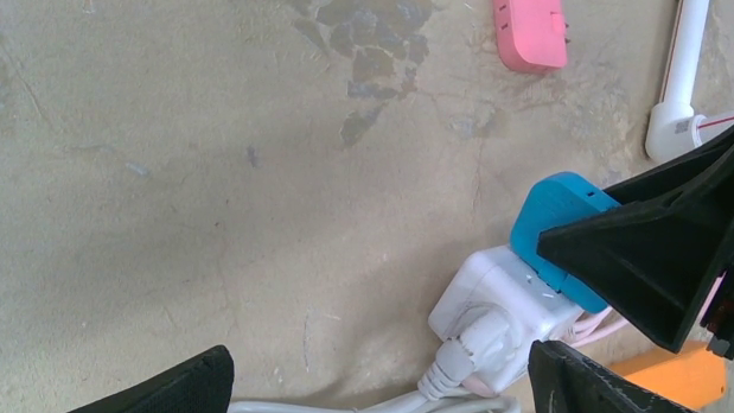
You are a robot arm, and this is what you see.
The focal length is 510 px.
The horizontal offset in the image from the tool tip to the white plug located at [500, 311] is 5.1 cm right.
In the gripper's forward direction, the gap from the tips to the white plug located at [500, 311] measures 7.4 cm.
